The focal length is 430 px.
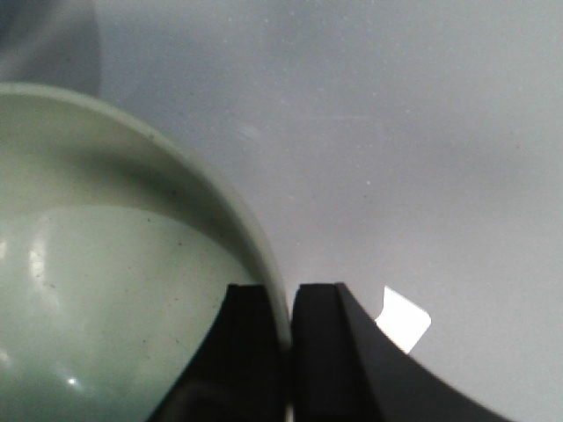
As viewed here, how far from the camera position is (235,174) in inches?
6.48

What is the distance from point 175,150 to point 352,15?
0.260 ft

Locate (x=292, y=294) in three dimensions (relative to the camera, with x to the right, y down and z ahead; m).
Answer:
(0.005, 0.037, 0.169)

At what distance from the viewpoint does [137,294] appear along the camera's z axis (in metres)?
0.153

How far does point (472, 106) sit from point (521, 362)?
95 mm

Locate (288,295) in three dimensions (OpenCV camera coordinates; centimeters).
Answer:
(0.4, 3.8, 17.1)

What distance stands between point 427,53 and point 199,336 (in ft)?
0.415

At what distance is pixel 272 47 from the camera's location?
157 millimetres

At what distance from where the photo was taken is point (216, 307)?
152 mm

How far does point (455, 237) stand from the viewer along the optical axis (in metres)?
0.158

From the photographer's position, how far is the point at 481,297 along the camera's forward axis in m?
0.160

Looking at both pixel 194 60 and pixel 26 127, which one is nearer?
pixel 26 127

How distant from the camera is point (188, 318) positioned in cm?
15.2

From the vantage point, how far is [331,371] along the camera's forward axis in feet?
0.268

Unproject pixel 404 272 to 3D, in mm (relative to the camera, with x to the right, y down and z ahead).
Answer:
(47, 27, 162)

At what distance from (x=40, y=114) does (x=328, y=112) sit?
0.307 feet

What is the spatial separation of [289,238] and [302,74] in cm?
6.1

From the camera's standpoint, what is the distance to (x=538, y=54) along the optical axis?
0.147 m

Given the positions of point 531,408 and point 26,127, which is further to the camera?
point 531,408

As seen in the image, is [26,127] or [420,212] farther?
[420,212]

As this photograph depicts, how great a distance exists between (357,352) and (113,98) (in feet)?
0.434
